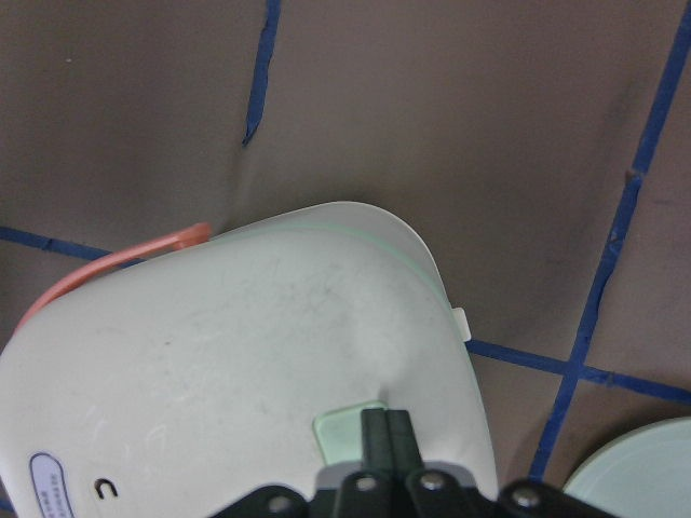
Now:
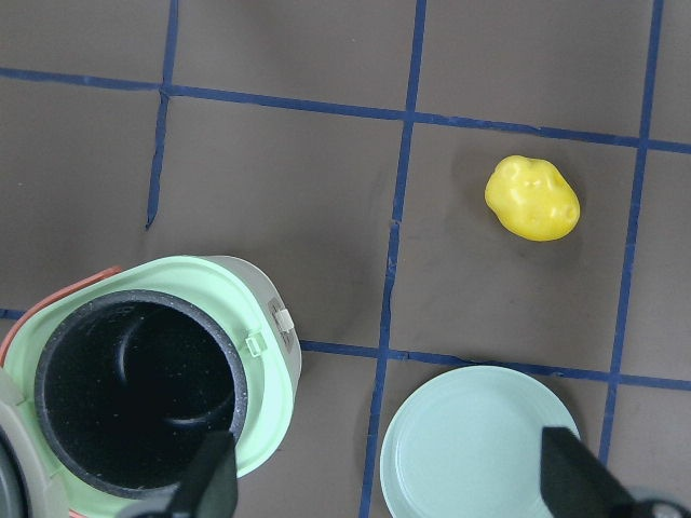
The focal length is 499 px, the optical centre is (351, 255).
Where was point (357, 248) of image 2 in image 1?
[564, 209]
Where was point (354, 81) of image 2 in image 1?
out of view
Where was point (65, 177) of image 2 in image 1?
[131, 54]
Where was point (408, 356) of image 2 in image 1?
[612, 380]
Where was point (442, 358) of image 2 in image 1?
[665, 390]
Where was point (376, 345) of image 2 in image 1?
[565, 358]
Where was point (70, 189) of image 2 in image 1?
[138, 74]
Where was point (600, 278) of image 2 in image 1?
out of view
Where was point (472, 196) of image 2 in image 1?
out of view
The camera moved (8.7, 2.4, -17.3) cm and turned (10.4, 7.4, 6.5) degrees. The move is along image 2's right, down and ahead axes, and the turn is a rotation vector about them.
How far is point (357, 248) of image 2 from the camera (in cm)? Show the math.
In image 1: (564, 209)
Lens distortion: small
With the camera's turn undone = (564, 209) rotated by (-10.4, -7.4, -6.5) degrees = (490, 281)
Disparity in x = 490 - 357 = 133 px
Pixels from centre = 490 - 351 = 139 px
Depth = (focal length · move right - pixels from centre · move ahead) / disparity = (499 · 8.7 - 139 · (-17.3)) / 133 = (4341.3 - (-2404.7)) / 133 = 6746 / 133 = 50.7 cm
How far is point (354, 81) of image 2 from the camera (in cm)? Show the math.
In image 1: out of view, so can't triangulate
Estimated depth ≈ 50.3 cm
